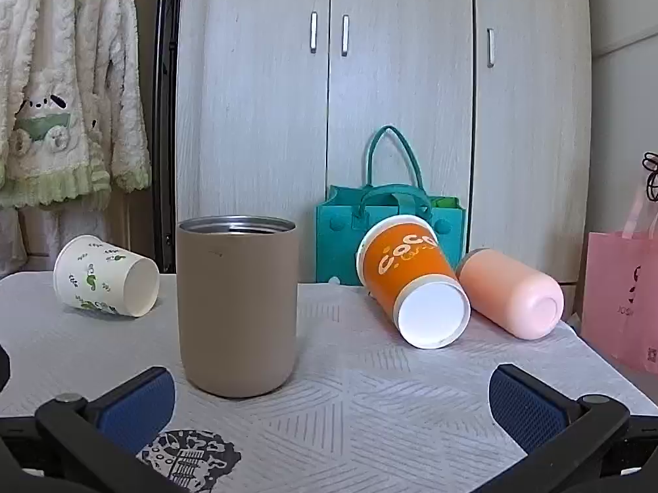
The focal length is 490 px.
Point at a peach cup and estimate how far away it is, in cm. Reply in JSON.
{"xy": [512, 295], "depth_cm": 38.5}
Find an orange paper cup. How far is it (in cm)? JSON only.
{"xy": [413, 282], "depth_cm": 36.8}
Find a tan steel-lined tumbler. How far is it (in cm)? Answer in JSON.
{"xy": [237, 305], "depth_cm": 26.8}
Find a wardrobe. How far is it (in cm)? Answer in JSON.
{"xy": [377, 65], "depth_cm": 105.6}
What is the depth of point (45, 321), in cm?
37.6
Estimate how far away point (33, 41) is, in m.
0.654
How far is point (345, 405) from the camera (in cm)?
28.4
